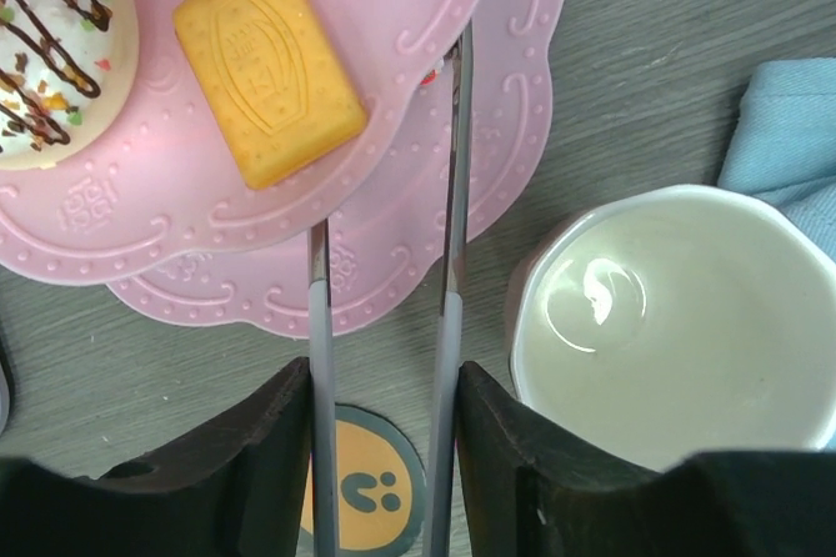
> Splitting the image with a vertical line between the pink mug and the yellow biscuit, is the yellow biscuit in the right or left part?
left
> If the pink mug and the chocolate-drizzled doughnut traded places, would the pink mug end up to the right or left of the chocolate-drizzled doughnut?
left
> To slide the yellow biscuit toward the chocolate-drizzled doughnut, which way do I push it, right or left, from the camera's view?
left
